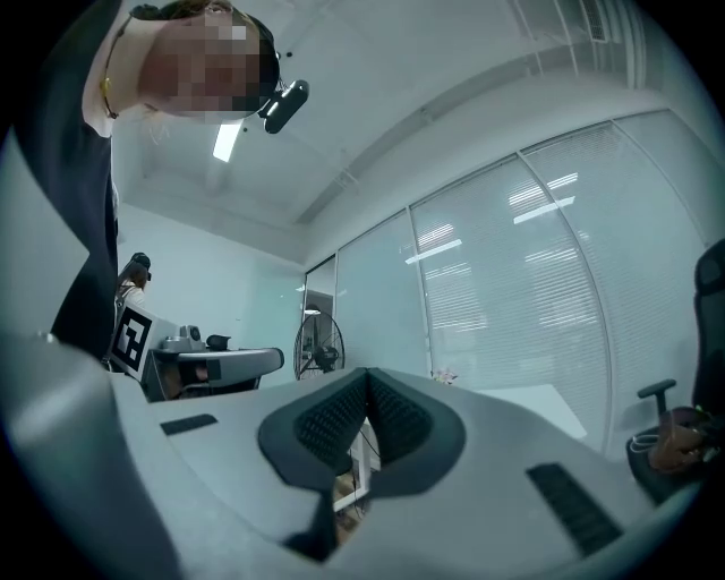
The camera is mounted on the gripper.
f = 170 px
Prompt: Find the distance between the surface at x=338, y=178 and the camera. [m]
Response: 2.3 meters

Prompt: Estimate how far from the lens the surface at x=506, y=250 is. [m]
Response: 0.9 meters

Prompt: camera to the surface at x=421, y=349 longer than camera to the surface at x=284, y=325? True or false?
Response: false

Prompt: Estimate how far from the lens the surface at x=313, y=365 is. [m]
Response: 1.4 meters

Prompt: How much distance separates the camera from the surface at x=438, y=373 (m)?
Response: 0.8 meters

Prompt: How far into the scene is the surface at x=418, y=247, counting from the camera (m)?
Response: 1.4 meters

